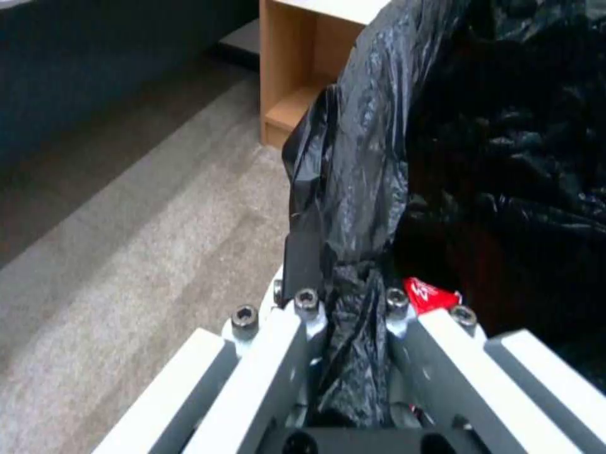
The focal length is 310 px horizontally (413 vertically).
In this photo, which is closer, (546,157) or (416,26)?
(416,26)

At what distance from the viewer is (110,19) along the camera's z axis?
474mm

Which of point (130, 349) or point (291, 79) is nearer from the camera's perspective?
point (130, 349)

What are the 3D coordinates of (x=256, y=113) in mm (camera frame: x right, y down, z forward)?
(-134, -252, 915)

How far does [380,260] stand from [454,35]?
10.4 cm

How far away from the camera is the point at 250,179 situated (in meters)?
0.729

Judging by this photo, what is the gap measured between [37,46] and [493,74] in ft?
1.708

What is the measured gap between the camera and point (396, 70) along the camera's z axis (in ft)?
0.403

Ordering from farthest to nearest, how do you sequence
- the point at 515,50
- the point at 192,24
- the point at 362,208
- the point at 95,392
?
the point at 192,24, the point at 95,392, the point at 515,50, the point at 362,208

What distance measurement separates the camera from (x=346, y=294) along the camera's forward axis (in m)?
0.099

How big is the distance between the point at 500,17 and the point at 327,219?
0.124 metres

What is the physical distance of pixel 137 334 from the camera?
0.485 meters

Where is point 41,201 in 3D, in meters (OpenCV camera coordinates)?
(-0.546, -0.039, 0.641)

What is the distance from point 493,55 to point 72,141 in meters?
0.920

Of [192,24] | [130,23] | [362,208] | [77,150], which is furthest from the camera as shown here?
[77,150]

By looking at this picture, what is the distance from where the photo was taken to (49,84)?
1.395 ft

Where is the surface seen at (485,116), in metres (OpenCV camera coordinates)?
(0.107, -0.048, 0.178)

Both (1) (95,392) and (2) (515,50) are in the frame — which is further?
(1) (95,392)

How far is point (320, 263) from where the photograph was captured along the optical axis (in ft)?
0.351

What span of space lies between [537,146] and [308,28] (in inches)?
30.64

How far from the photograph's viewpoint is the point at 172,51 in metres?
0.601

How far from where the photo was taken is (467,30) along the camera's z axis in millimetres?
153

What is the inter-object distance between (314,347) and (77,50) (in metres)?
0.530
